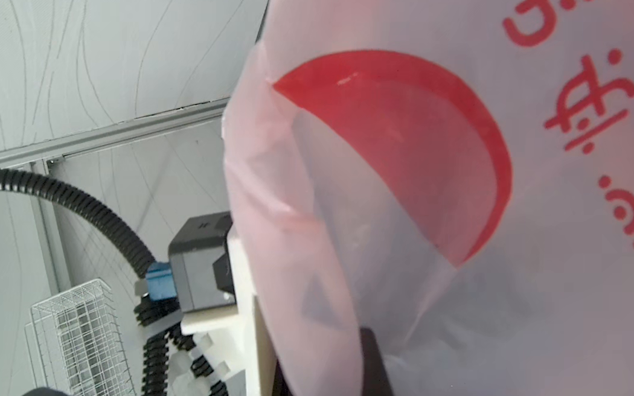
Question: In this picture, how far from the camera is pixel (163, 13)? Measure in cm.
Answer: 61.0 centimeters

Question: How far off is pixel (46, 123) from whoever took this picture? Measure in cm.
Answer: 74.6 centimeters

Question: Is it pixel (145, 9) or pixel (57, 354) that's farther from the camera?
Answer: Pixel (57, 354)

